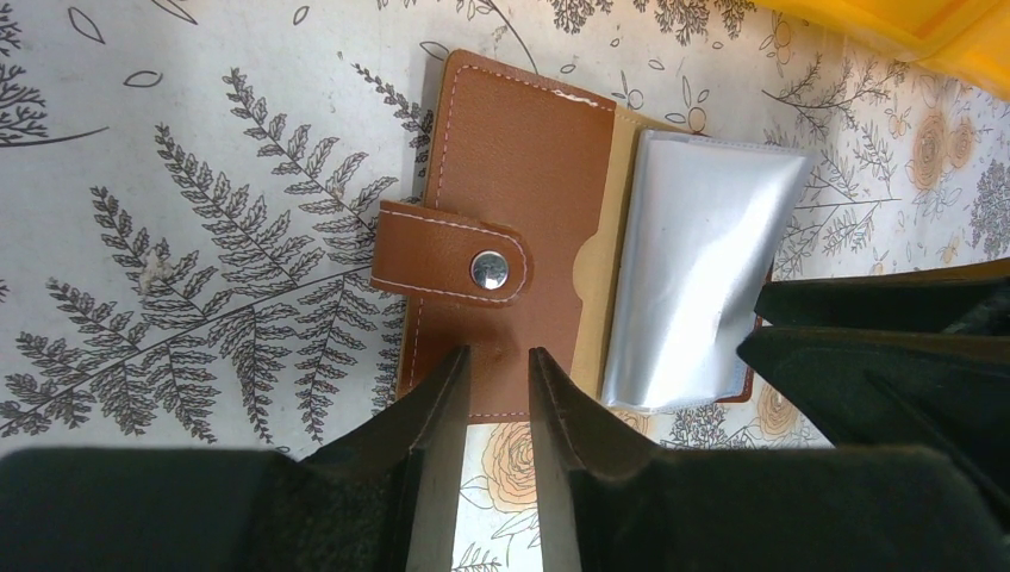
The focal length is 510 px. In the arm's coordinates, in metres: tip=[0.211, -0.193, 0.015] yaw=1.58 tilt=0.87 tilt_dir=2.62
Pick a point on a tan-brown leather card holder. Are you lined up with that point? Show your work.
Tan-brown leather card holder: pixel (535, 140)
Spot straight below the gripper: (491, 351)
Error right in the image ≈ 0.012 m
Error up in the image ≈ 0.062 m
Image right, in the arm's axes = (cos(yaw), sin(yaw)) = (cos(1.58), sin(1.58)) = (-0.009, 1.000)
Image up, in the arm's axes = (-sin(yaw), cos(yaw)) = (-1.000, -0.009)
Move = error right * image right + error up * image up = 0.012 * (-0.009, 1.000) + 0.062 * (-1.000, -0.009) = (-0.062, 0.011) m
Goal = tip + move = (0.211, -0.193) + (-0.062, 0.011) = (0.149, -0.182) m
Distance to move = sqrt((-0.062)^2 + 0.011^2) = 0.063 m
Lined up (within 0.02 m)? 0.063 >= 0.02, so no
